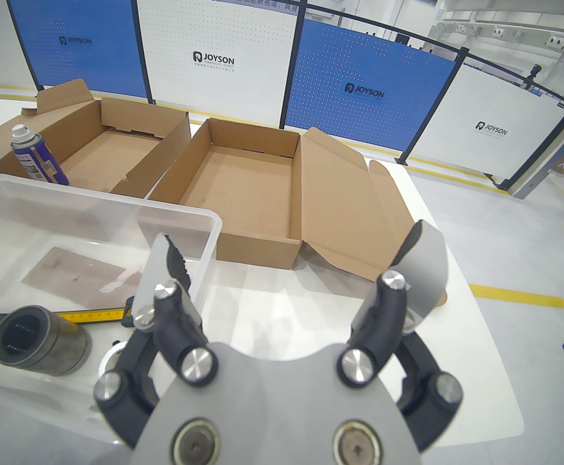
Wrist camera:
1. Could you estimate how far the yellow rule at x=87, y=315 is from the camera?
That's 22.4 centimeters.
2. Could you tell me how far apart the yellow rule at x=87, y=315 and the spot at x=497, y=286 really are?
About 204.5 centimeters.
3. Judging from the image, how far is the spot at x=72, y=404 from the spot at x=441, y=124?
301.0 centimeters or so.
4. The spot at x=497, y=286 is further than the spot at x=98, y=274 by how much?
By about 106.8 centimeters.
5. Distance from camera: which is greater, the spot at x=287, y=146 or the spot at x=512, y=182?
Farther: the spot at x=512, y=182
